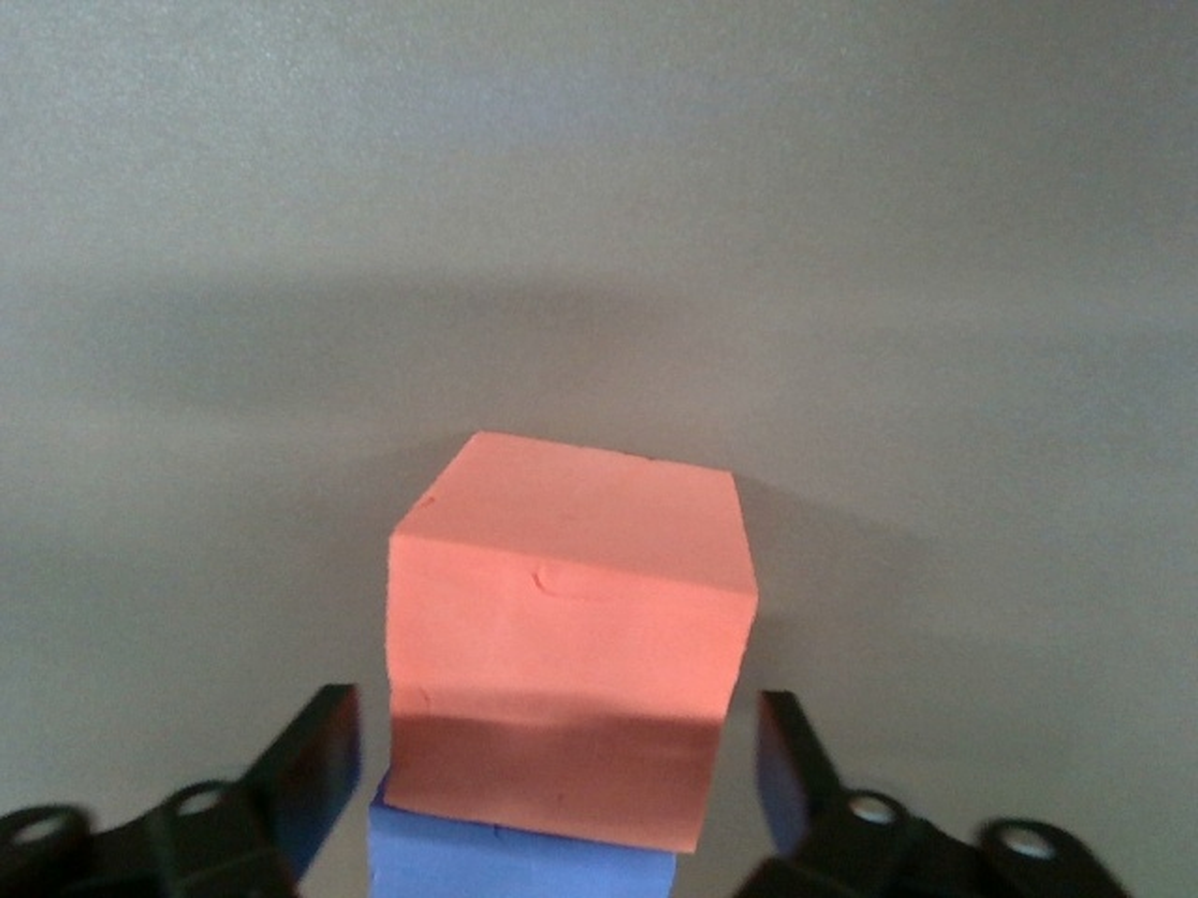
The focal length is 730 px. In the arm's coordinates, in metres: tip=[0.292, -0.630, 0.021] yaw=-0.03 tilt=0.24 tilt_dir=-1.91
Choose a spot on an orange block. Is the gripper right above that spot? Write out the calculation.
Orange block: at (562, 638)
Spot straight below the gripper: (559, 731)
Gap right in the picture: about 0.007 m
Gap up in the picture: about 0.043 m
Picture right, in the arm's axes = (cos(yaw), sin(yaw)) = (cos(-0.03), sin(-0.03)) = (1.000, -0.030)
Picture up, in the arm's axes = (-sin(yaw), cos(yaw)) = (0.030, 1.000)
Move = gap right * picture right + gap up * picture up = 0.007 * (1.000, -0.030) + 0.043 * (0.030, 1.000) = (0.008, 0.043) m
New position = tip + move = (0.292, -0.630) + (0.008, 0.043) = (0.300, -0.587) m
Length of the move = sqrt(0.008^2 + 0.043^2) = 0.044 m
Lined up (within 0.02 m)? 0.044 >= 0.02, so no
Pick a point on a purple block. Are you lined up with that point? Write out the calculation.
Purple block: at (508, 865)
Spot straight below the gripper: (559, 731)
Gap right in the picture: about -0.006 m
Gap up in the picture: about -0.006 m
Picture right, in the arm's axes = (cos(yaw), sin(yaw)) = (cos(-0.03), sin(-0.03)) = (1.000, -0.030)
Picture up, in the arm's axes = (-sin(yaw), cos(yaw)) = (0.030, 1.000)
Move = gap right * picture right + gap up * picture up = -0.006 * (1.000, -0.030) + (-0.006) * (0.030, 1.000) = (-0.006, -0.006) m
New position = tip + move = (0.292, -0.630) + (-0.006, -0.006) = (0.286, -0.636) m
Length of the move = sqrt((-0.006)^2 + (-0.006)^2) = 0.008 m
Lined up (within 0.02 m)? 0.008 < 0.02, so yes
